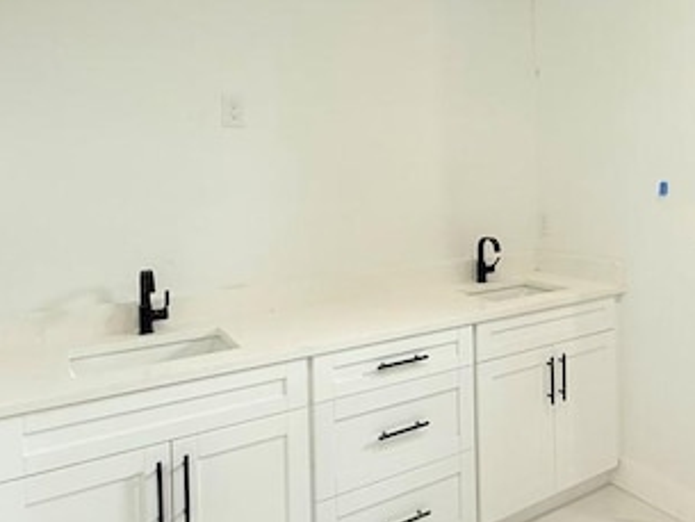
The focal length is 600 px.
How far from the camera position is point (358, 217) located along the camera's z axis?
8.13ft

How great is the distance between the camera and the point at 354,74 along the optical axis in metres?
2.38

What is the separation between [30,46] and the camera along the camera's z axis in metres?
1.91

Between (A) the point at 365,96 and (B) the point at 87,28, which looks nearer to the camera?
(B) the point at 87,28

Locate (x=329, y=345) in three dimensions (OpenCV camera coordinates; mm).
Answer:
(-31, 233, 1852)

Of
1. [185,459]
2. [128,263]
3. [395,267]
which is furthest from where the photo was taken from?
[395,267]

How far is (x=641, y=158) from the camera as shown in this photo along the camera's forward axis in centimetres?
221

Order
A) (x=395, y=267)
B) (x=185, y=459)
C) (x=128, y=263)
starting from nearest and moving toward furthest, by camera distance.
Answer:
(x=185, y=459), (x=128, y=263), (x=395, y=267)

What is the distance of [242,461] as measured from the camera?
179 cm

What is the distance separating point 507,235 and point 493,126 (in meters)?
0.53

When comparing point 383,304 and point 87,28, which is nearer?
point 87,28

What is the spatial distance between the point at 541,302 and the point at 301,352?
0.96 metres

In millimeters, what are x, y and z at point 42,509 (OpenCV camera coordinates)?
(-662, 541, 1598)

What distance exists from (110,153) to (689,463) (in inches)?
91.8

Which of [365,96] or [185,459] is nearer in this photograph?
[185,459]

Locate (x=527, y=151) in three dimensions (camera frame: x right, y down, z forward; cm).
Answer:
(90, -54, 280)

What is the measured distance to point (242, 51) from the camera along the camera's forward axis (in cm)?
218

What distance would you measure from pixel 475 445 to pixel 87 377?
125 cm

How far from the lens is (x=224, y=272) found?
226 cm

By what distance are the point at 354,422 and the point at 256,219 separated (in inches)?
32.1

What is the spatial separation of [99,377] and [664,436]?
2002 millimetres

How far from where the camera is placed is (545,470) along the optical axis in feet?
7.64

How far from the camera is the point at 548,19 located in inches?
103
